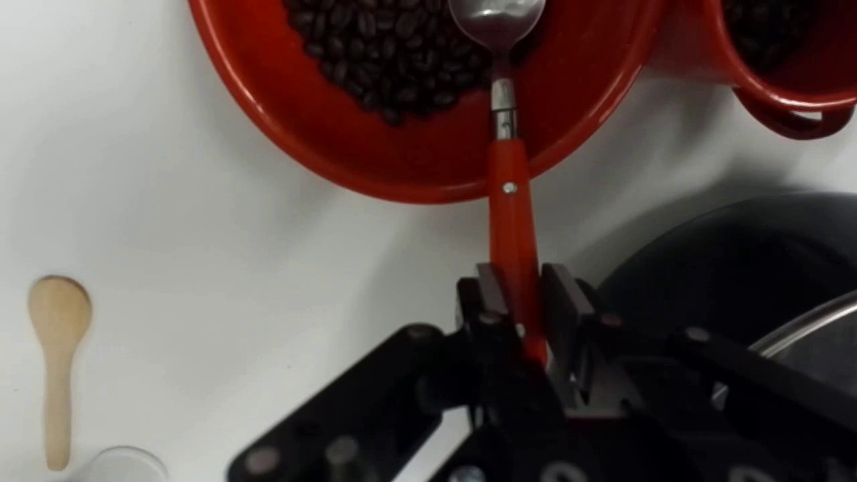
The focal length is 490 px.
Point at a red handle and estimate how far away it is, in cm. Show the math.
Position in the image: (510, 205)
Edges: (502, 140), (520, 322)
Span in the image = sqrt((520 - 502)^2 + (322 - 140)^2) = 183 px
Actual span: about 6.6 cm
Depth = focal length * actual span / span in the image = 490 * 6.6 / 183 = 17.7 cm
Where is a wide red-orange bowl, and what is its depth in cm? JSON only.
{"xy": [415, 163], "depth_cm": 20.7}
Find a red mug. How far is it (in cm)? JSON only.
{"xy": [768, 99], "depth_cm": 14.9}
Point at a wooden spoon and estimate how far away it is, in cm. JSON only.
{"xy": [61, 306], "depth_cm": 25.1}
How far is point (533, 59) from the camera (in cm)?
21.6
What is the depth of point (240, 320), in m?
0.261
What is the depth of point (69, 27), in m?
0.206
